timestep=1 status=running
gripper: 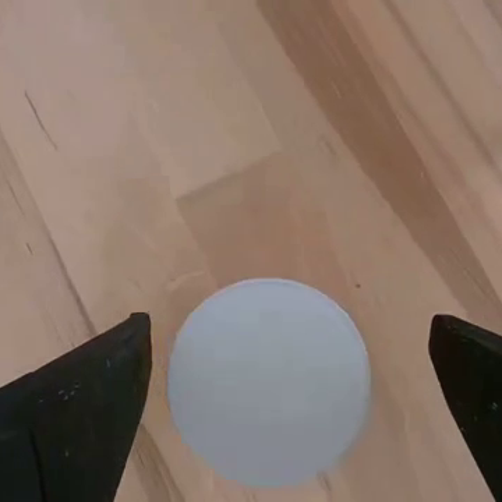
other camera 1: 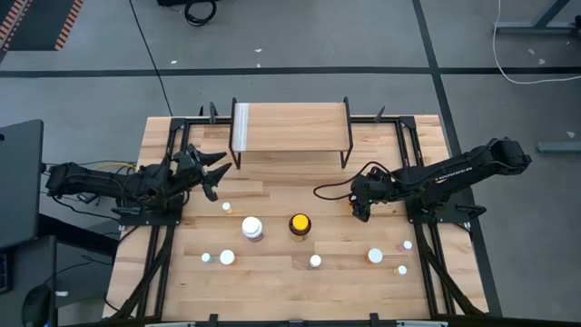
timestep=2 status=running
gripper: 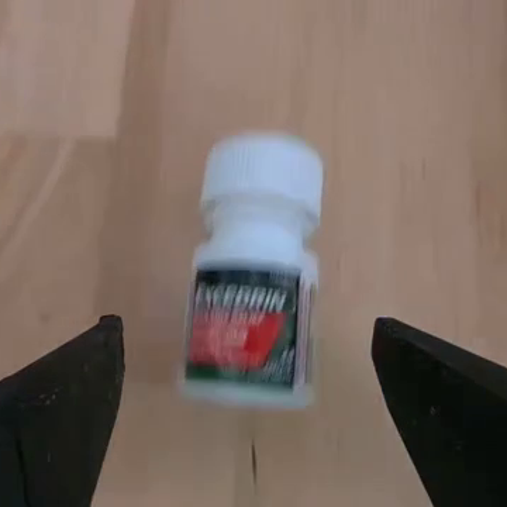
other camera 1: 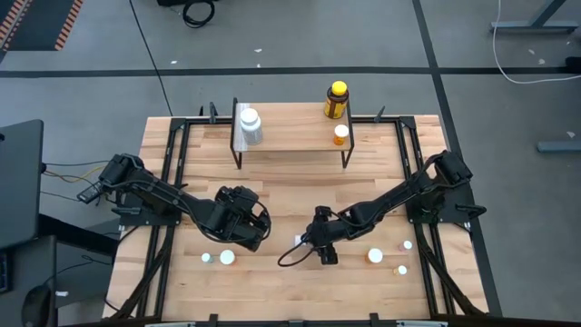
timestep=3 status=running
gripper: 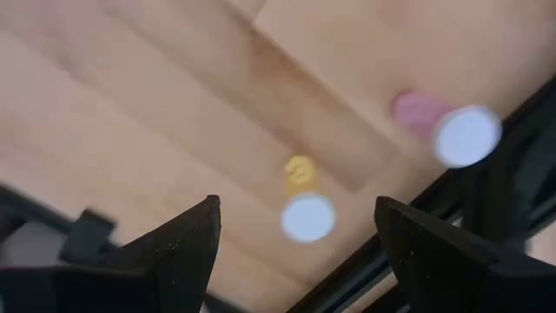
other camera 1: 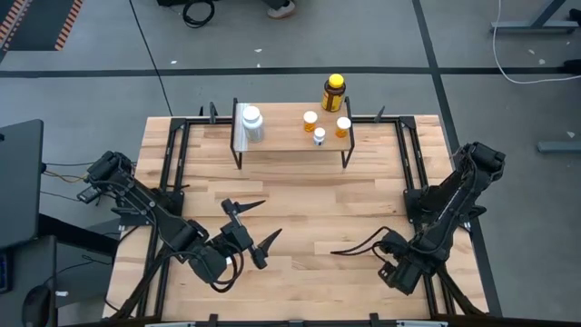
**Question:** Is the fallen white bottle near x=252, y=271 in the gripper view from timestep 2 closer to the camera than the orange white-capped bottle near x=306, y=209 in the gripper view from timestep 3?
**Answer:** yes

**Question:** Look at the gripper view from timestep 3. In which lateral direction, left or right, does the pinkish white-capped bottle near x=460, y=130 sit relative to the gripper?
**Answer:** right

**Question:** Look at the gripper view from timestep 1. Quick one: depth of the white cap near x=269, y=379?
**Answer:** 4.1 in

